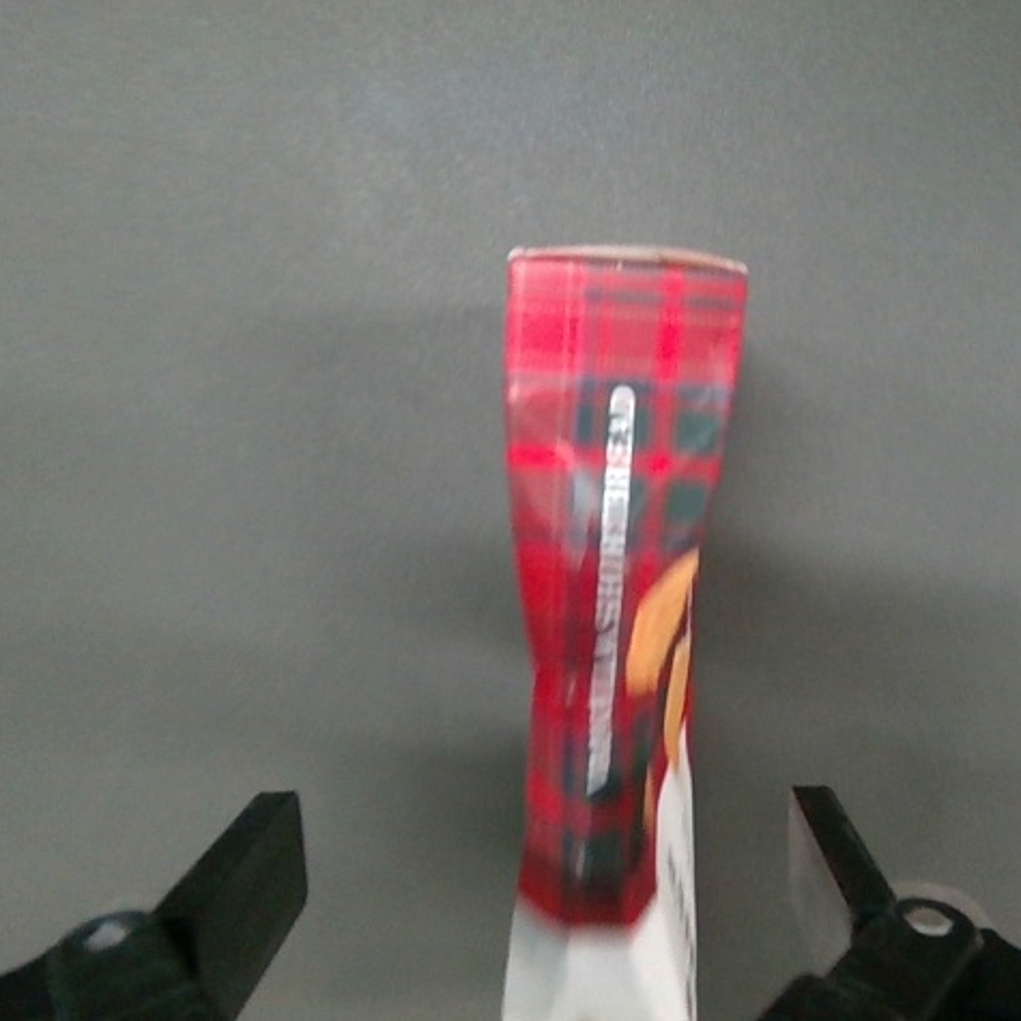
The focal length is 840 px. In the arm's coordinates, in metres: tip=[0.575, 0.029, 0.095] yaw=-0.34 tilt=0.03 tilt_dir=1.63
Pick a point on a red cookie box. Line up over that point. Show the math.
Red cookie box: at (617, 559)
Spot straight below the gripper: (539, 794)
Offset right in the picture ≈ 0.016 m
Offset up in the picture ≈ 0.048 m
Picture right, in the arm's axes = (cos(yaw), sin(yaw)) = (cos(-0.34), sin(-0.34)) = (0.943, -0.333)
Picture up, in the arm's axes = (-sin(yaw), cos(yaw)) = (0.333, 0.943)
Move = offset right * picture right + offset up * picture up = 0.016 * (0.943, -0.333) + 0.048 * (0.333, 0.943) = (0.031, 0.040) m
Target = tip + move = (0.575, 0.029) + (0.031, 0.040) = (0.606, 0.069) m
Distance to move = sqrt(0.031^2 + 0.040^2) = 0.051 m
Lined up to begin with (within 0.02 m)? 0.051 >= 0.02, so no
